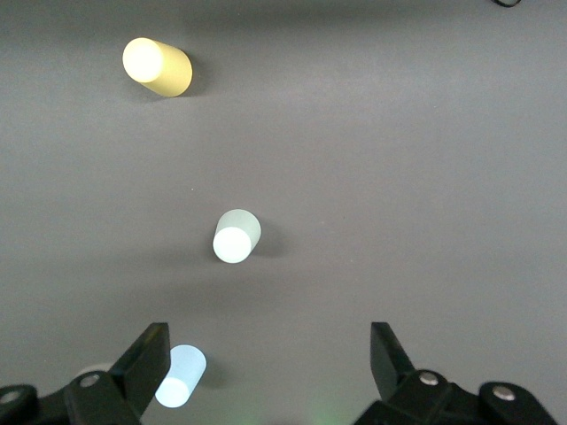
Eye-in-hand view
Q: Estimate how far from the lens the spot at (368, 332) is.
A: About 635 mm
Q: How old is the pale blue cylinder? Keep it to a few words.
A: Can't tell from a photo.
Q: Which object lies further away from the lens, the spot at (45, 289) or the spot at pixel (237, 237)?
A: The spot at (45, 289)
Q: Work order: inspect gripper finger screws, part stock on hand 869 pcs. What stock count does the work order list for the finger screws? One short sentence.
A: The work order lists 869 pcs on hand.
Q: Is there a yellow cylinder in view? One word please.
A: Yes
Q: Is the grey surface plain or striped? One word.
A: Plain
